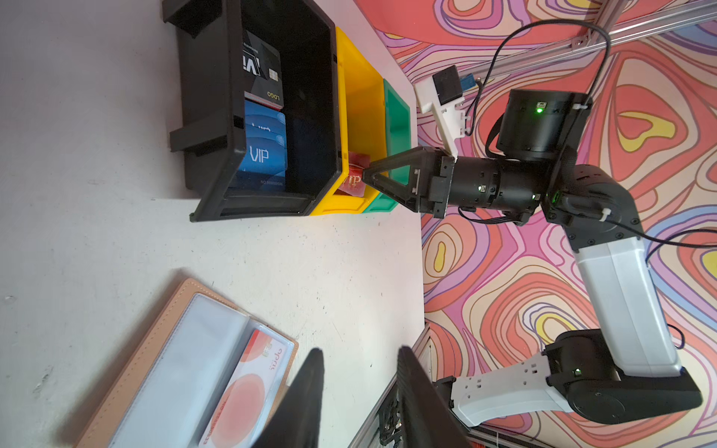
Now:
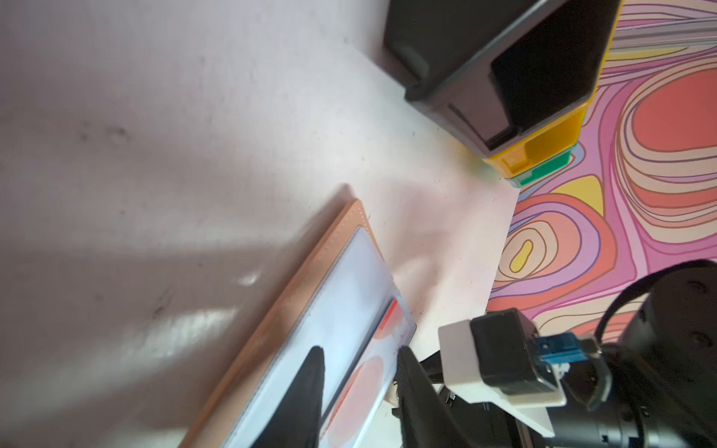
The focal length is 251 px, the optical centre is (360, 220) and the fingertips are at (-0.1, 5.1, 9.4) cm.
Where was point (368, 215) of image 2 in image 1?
[209, 282]
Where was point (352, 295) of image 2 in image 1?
[204, 337]
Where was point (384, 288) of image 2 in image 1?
[240, 325]
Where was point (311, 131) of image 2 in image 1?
[139, 252]
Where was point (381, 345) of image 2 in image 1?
[252, 365]
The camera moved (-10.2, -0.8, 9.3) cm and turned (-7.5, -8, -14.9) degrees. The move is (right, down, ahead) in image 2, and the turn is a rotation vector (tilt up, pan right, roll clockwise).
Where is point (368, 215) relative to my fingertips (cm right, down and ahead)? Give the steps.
Match in image 1: (209, 282)
Lens distortion: small
With the camera's turn undone = (209, 282) rotated by (7.5, 8, 14.9) degrees = (249, 212)
Disparity in x = 249 - 368 = -119 px
Pixels from centre = 249 - 360 = -111 px
Depth = (focal length × move right - pixels from centre × move ahead) / disparity = (251 × (-10.2) - (-111) × 9.3) / (-119) = (-2560.2 - (-1032.3)) / (-119) = -1527.9 / (-119) = 12.8 cm
Right of the camera = (x - centre x) × depth / focal length = (368 - 360) × 12.8 / 251 = 0.4 cm
Down from the camera = (y - centre y) × depth / focal length = (215 - 220) × 12.8 / 251 = -0.3 cm
From the fingertips = (right, down, depth) - fingertips = (0.4, -0.3, 12.8) - (-0.1, 5.1, 9.4) = (0.5, -5.4, 3.4) cm
Would closing now pinch that exact spot? no
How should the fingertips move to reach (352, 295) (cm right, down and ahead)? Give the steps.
Match in image 1: (204, 337)
Lens distortion: small
With the camera's turn undone = (204, 337) rotated by (7.5, 8, 14.9) degrees = (236, 258)
Disparity in x = 236 - 352 = -116 px
Pixels from centre = 236 - 360 = -124 px
Depth = (focal length × move right - pixels from centre × move ahead) / disparity = (251 × (-10.2) - (-124) × 9.3) / (-116) = (-2560.2 - (-1153.2)) / (-116) = -1407 / (-116) = 12.1 cm
Right of the camera ≈ -0.4 cm
Down from the camera ≈ 3.4 cm
From the fingertips = (right, down, depth) - fingertips = (-0.4, 3.4, 12.1) - (-0.1, 5.1, 9.4) = (-0.3, -1.7, 2.7) cm
Would closing now pinch that exact spot? no
